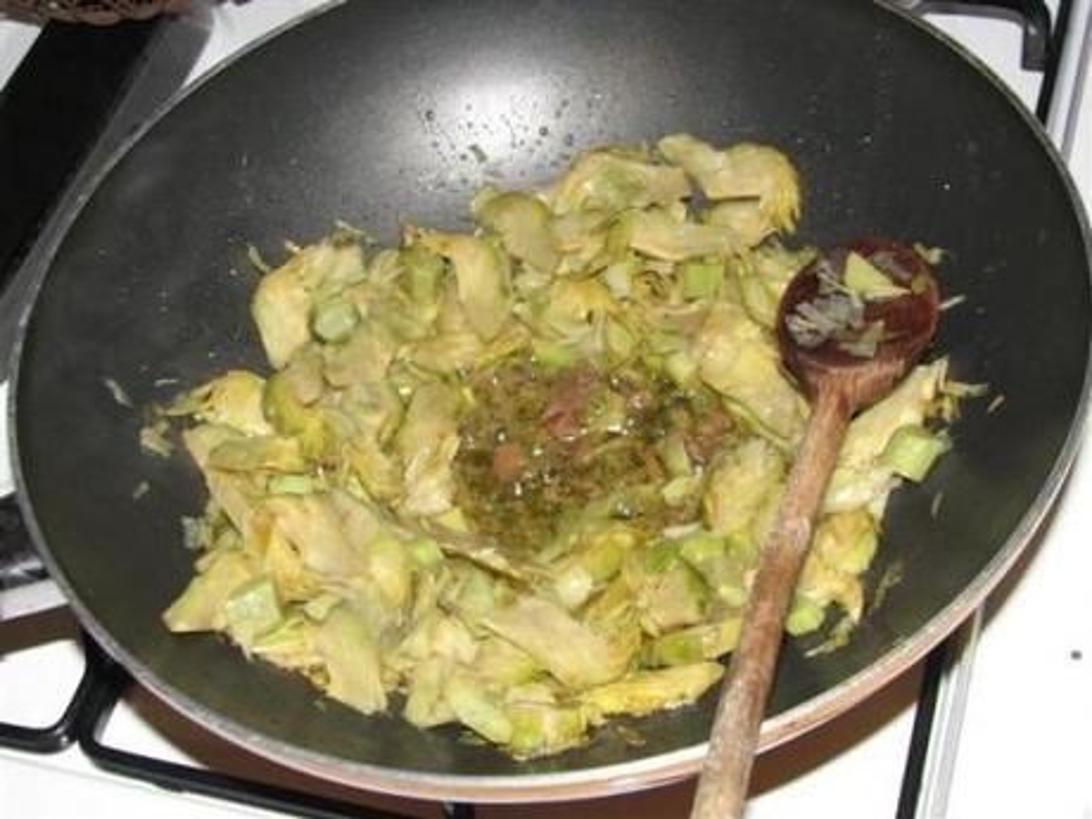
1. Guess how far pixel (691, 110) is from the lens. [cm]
~72.3 cm.
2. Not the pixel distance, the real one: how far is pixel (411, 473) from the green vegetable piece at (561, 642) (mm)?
~79 mm.
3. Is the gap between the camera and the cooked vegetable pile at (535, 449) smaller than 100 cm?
Yes.
